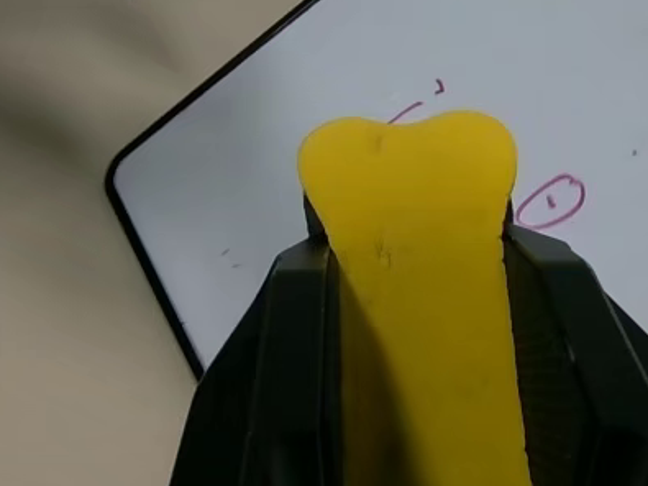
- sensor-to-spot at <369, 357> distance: 8.7 cm.
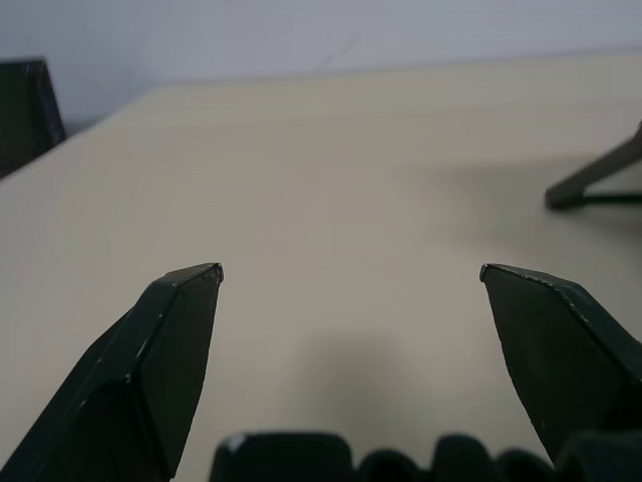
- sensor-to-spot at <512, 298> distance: 9.0 cm.
